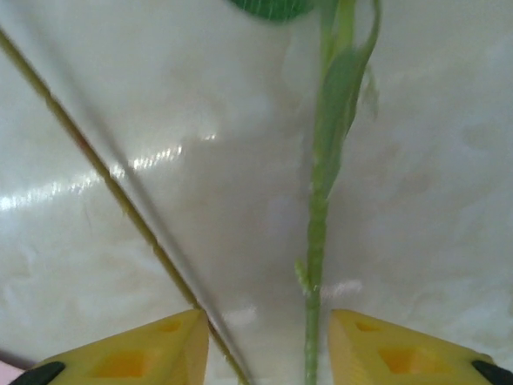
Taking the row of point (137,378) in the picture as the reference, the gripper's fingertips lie above it.
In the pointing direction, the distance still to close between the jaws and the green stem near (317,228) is 28 mm.
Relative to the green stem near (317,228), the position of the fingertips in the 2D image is lower.
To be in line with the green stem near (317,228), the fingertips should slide 16 mm to the right.
